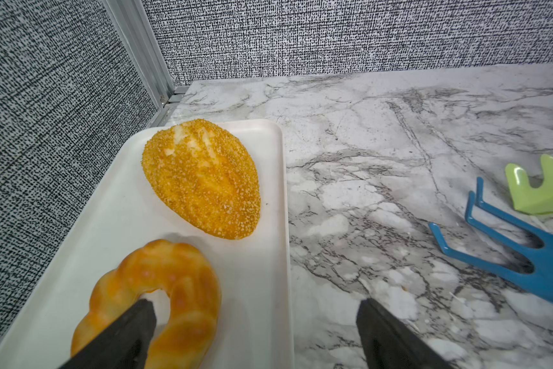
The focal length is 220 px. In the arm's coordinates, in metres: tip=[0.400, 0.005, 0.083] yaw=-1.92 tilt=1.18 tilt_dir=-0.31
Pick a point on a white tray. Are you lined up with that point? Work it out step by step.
White tray: pixel (122, 223)
Where the gripper would land if it went straight down: (263, 336)
Offset right in the image ≈ -0.143 m
Offset up in the image ≈ 0.096 m
Image right, in the arm's axes = (cos(yaw), sin(yaw)) = (cos(-1.92), sin(-1.92)) = (-0.342, -0.940)
Image up, in the arm's axes = (-sin(yaw), cos(yaw)) = (0.940, -0.342)
Move = offset right × image right + offset up × image up = -0.143 × (-0.342, -0.940) + 0.096 × (0.940, -0.342) = (0.139, 0.102) m
New position = tip + move = (0.400, 0.005) + (0.139, 0.102) = (0.539, 0.107) m
Length of the move = √(0.139² + 0.102²) = 0.172 m
Lined up (within 0.02 m)? 0.172 ≥ 0.02, so no
